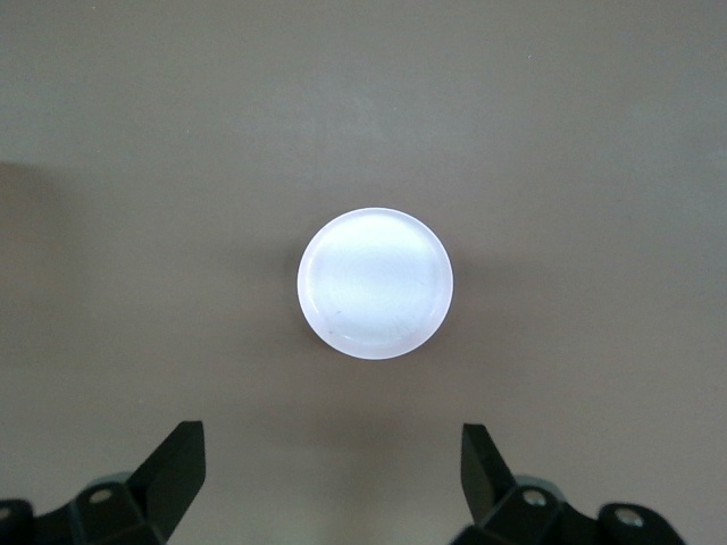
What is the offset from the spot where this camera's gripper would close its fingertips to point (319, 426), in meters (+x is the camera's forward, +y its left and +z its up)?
(0.411, 0.050, -0.140)

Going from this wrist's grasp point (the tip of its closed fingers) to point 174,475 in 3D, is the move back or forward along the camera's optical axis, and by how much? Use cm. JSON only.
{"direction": "back", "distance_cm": 3.7}

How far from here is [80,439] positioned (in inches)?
22.88

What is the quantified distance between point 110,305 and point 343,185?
1.075ft

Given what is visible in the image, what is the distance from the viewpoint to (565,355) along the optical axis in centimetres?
55.4

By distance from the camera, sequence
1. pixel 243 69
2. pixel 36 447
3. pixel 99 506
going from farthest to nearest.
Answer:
pixel 36 447, pixel 243 69, pixel 99 506

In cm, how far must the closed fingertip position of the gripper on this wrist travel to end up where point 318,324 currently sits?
37.6

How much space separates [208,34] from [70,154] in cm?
21.4

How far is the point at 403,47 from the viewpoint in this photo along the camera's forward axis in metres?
0.486

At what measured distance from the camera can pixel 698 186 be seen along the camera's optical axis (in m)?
0.512

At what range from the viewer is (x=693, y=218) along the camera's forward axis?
520 mm

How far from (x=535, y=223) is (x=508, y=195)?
1.85 inches

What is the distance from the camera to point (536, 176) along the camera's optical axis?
0.512 m

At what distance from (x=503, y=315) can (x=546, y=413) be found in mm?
148

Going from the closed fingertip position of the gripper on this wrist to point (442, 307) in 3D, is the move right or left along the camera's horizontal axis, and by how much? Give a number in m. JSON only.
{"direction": "right", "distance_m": 0.103}

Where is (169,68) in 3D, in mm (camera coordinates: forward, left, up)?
(491, 222, 232)

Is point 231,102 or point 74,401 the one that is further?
point 74,401

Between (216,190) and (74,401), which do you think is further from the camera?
(74,401)

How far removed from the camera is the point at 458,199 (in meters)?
0.518

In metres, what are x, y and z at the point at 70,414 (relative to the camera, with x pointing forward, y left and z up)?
(0.574, 0.390, -0.186)

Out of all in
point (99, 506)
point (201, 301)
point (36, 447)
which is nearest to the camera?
point (99, 506)

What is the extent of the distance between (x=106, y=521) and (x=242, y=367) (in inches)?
18.81

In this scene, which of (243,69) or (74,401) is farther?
(74,401)

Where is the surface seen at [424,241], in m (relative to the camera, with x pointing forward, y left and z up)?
(0.516, -0.068, 0.039)

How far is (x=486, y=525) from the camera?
0.313ft

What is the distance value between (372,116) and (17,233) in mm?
450

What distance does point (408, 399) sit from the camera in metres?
0.567
